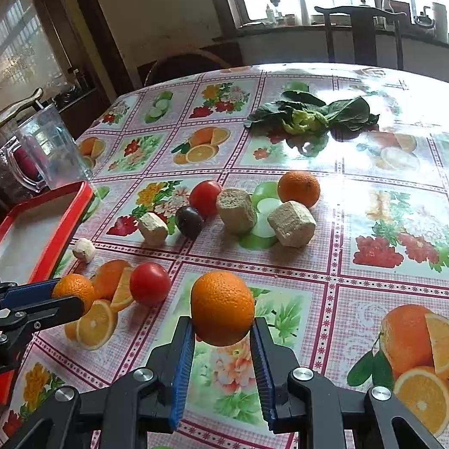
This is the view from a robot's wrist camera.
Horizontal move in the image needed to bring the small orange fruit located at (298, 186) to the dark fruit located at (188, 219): left.
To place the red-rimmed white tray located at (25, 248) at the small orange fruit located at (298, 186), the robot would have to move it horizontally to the right in the image.
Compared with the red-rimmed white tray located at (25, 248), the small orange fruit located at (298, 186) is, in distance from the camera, closer.
